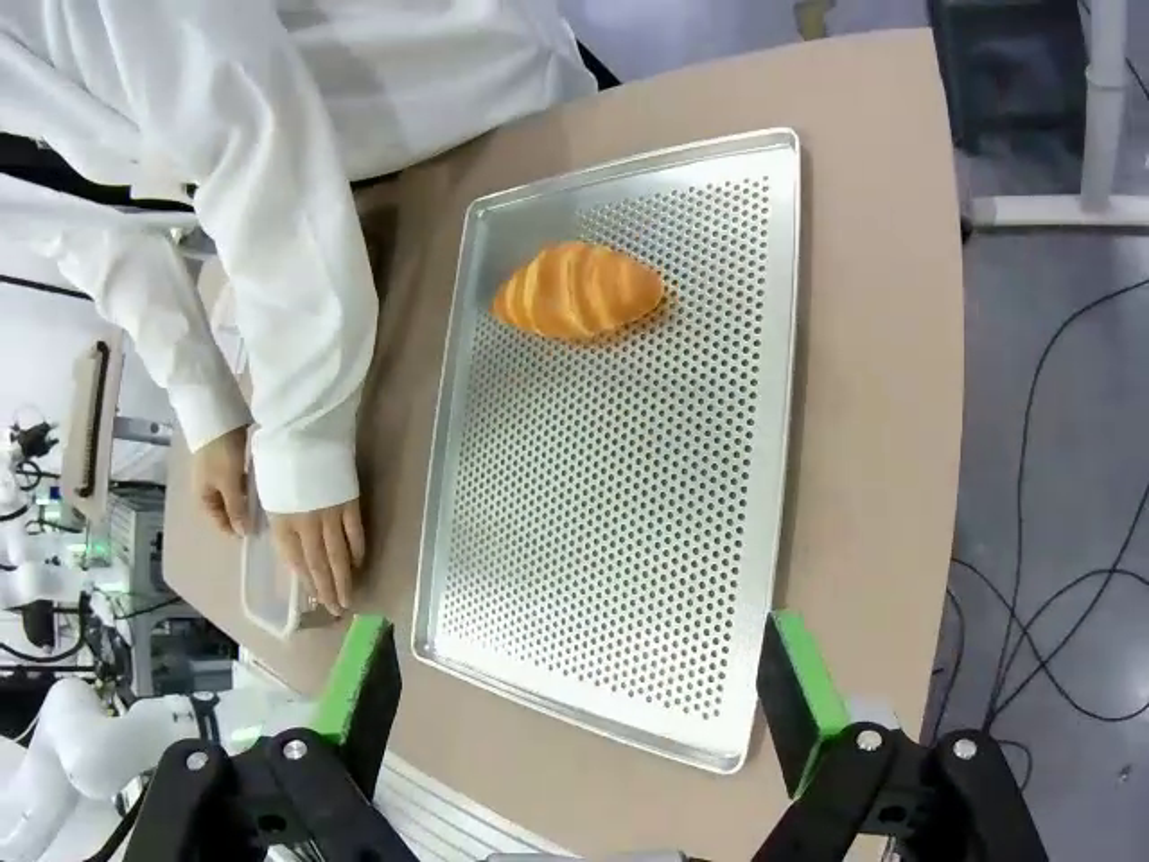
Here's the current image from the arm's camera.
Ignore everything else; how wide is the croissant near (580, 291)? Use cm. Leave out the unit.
6.6
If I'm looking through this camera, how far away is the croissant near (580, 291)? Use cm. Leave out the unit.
42.3
